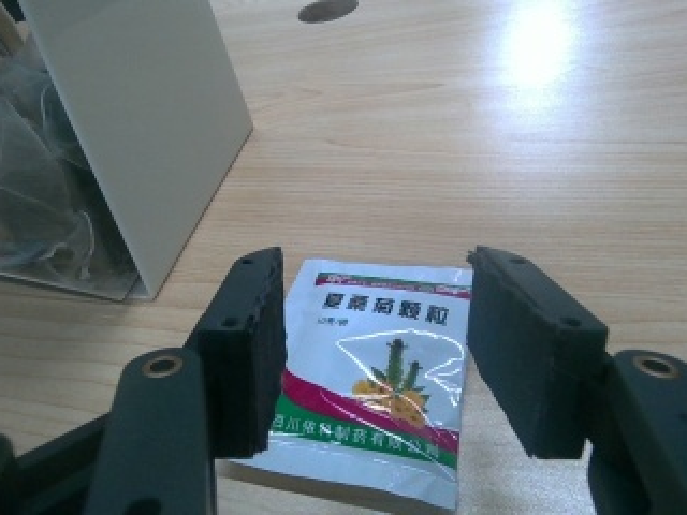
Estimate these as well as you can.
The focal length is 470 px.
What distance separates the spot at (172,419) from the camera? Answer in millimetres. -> 55
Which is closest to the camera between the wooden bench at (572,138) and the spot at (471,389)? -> spot at (471,389)
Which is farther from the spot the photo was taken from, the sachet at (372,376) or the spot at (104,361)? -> spot at (104,361)
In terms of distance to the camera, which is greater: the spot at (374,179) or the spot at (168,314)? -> spot at (374,179)
